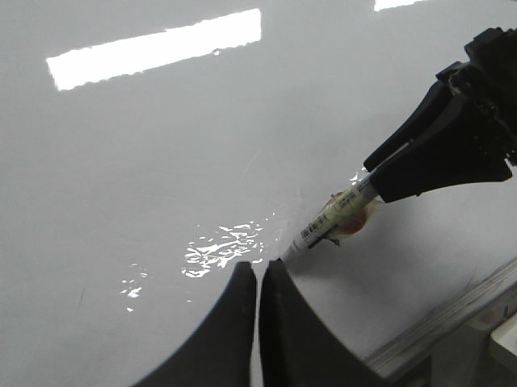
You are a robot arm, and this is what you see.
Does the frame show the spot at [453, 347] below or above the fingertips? The spot at [453, 347] appears below the fingertips in the frame.
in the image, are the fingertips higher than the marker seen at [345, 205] No.
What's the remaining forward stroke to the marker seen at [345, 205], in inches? 5.6 inches or so.
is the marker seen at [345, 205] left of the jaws no
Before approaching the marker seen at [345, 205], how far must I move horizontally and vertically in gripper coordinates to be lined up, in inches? Move 2.3 inches right and 1.5 inches down.
